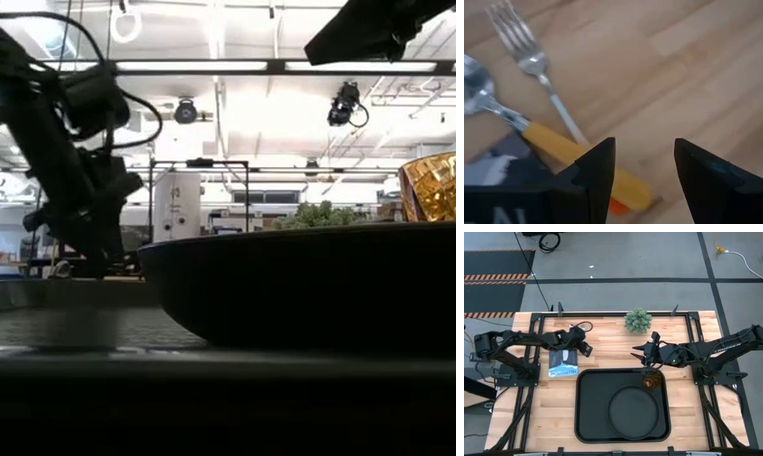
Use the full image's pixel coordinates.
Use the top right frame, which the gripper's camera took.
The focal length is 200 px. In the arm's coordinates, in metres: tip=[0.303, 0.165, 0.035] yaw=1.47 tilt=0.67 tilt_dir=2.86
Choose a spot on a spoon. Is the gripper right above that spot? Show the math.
Spoon: pixel (466, 84)
Spot straight below the gripper: (634, 157)
Gap right in the image ~ -0.120 m
Gap up in the image ~ 0.047 m
Image right, in the arm's axes = (cos(yaw), sin(yaw)) = (cos(1.47), sin(1.47)) = (0.101, 0.995)
Image up, in the arm's axes = (-sin(yaw), cos(yaw)) = (-0.995, 0.101)
Move = gap right * image right + gap up * image up = -0.120 * (0.101, 0.995) + 0.047 * (-0.995, 0.101) = (-0.059, -0.115) m
New position = tip + move = (0.303, 0.165) + (-0.059, -0.115) = (0.244, 0.050) m
Length of the move = sqrt((-0.059)**2 + (-0.115)**2) = 0.129 m
Lined up (within 0.02 m)? 0.129 >= 0.02, so no
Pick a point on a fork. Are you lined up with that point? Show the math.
Fork: pixel (522, 43)
Spot straight below the gripper: (634, 157)
Gap right in the image ~ -0.090 m
Gap up in the image ~ 0.086 m
Image right, in the arm's axes = (cos(yaw), sin(yaw)) = (cos(1.47), sin(1.47)) = (0.101, 0.995)
Image up, in the arm's axes = (-sin(yaw), cos(yaw)) = (-0.995, 0.101)
Move = gap right * image right + gap up * image up = -0.090 * (0.101, 0.995) + 0.086 * (-0.995, 0.101) = (-0.095, -0.081) m
New position = tip + move = (0.303, 0.165) + (-0.095, -0.081) = (0.208, 0.084) m
Length of the move = sqrt((-0.095)**2 + (-0.081)**2) = 0.125 m
Lined up (within 0.02 m)? 0.125 >= 0.02, so no
